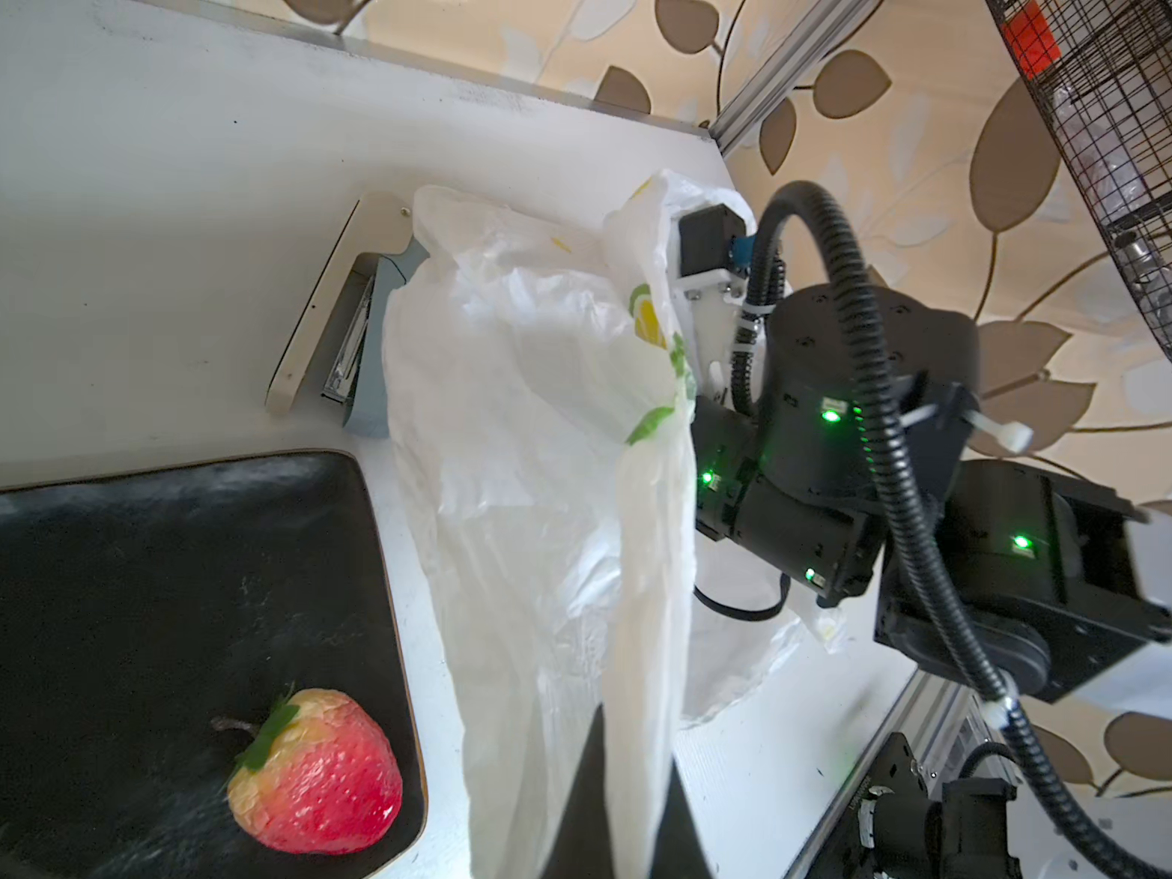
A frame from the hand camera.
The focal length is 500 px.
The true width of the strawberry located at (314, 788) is 7.3 centimeters.
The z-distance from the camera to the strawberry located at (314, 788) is 21.2 centimeters.
